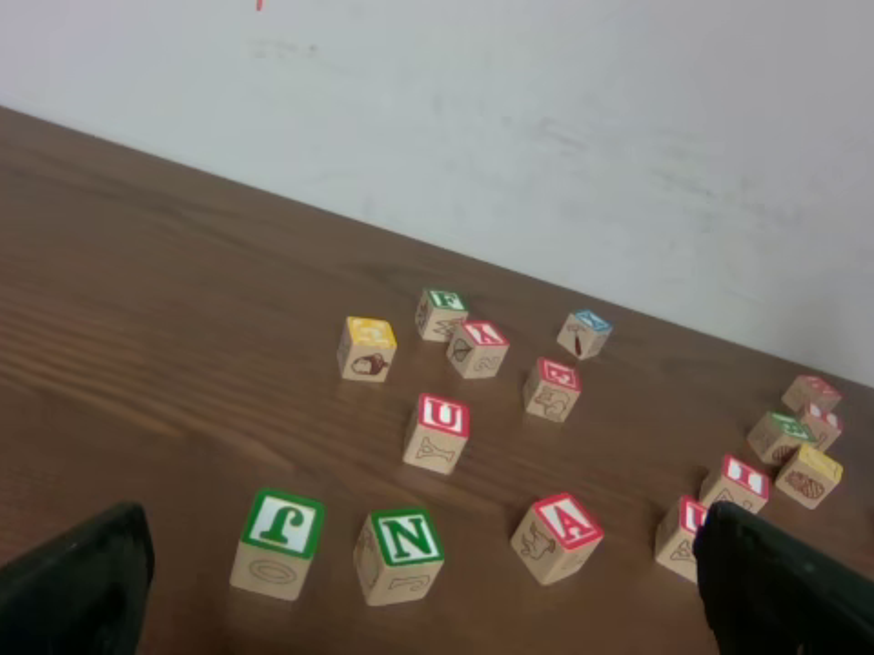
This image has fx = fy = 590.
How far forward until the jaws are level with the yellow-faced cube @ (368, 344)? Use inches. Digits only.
10.6
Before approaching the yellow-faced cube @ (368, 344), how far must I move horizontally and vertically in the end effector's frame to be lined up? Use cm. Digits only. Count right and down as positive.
-3.2, 10.6
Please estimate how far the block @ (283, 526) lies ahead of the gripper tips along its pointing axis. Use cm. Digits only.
11.7
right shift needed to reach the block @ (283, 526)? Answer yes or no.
No.
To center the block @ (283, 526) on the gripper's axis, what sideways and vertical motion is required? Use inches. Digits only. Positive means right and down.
-2.2, 4.4
